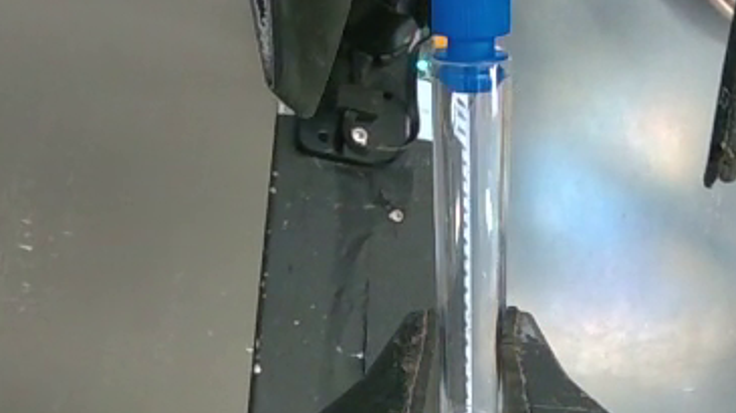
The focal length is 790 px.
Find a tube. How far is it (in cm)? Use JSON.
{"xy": [470, 7], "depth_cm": 11.7}
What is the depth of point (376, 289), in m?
0.460
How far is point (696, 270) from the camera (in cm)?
61.4
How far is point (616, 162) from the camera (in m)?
0.604
